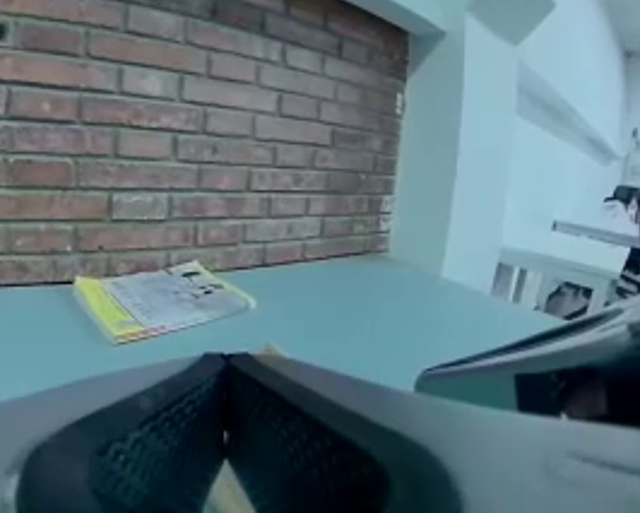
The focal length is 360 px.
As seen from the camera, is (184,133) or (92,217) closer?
(92,217)

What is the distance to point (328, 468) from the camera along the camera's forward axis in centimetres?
8.0

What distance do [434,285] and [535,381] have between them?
0.846 meters

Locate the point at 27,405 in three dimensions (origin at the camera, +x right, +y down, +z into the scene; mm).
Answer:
(-64, 38, 66)

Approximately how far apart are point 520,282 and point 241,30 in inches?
84.46

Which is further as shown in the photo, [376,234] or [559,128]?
[559,128]

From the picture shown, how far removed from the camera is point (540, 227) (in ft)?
8.135

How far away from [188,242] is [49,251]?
0.275 m

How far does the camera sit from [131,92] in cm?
53.8

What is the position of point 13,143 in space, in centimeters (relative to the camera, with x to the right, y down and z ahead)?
(-48.7, -16.6, 42.9)

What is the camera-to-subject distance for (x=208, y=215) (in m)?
0.725

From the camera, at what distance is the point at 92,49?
46.5 cm

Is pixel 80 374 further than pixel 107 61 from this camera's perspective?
No

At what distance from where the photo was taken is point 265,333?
569 mm

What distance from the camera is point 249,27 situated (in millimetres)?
655

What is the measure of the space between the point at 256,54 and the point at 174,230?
0.416 metres

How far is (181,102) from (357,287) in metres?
0.544

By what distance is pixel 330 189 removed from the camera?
0.952 meters

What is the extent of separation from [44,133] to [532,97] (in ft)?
7.191

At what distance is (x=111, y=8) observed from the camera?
461 millimetres

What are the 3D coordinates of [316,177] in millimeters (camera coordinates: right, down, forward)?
(-5, -197, 905)

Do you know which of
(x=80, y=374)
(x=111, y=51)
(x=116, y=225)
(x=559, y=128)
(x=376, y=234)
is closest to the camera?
(x=80, y=374)

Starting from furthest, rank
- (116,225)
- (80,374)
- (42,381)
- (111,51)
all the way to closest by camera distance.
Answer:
(116,225) > (111,51) > (80,374) > (42,381)
